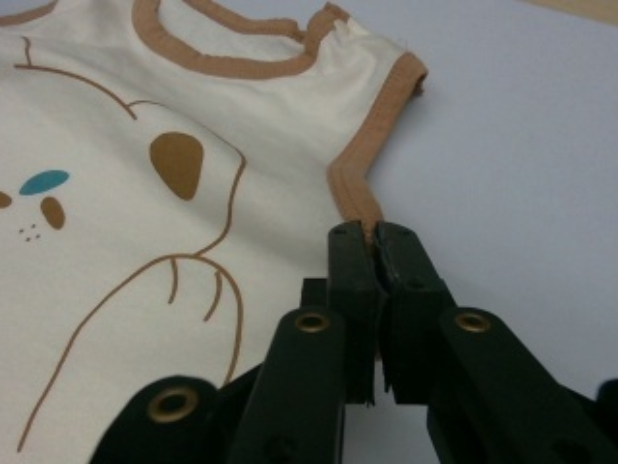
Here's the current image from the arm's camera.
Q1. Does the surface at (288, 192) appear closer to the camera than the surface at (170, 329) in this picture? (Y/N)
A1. N

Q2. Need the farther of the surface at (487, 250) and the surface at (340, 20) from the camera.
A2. surface at (340, 20)

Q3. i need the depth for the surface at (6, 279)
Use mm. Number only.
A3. 151

